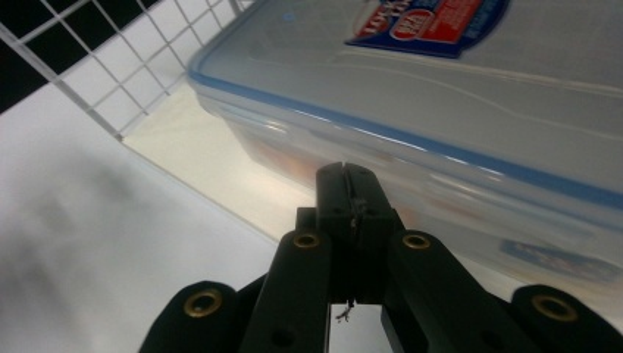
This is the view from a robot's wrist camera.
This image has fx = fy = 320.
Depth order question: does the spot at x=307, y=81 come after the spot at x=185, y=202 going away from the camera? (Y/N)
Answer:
N
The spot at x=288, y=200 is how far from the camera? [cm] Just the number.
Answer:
17.7
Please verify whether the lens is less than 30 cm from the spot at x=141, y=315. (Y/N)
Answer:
Y
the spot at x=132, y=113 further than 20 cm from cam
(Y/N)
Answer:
Y
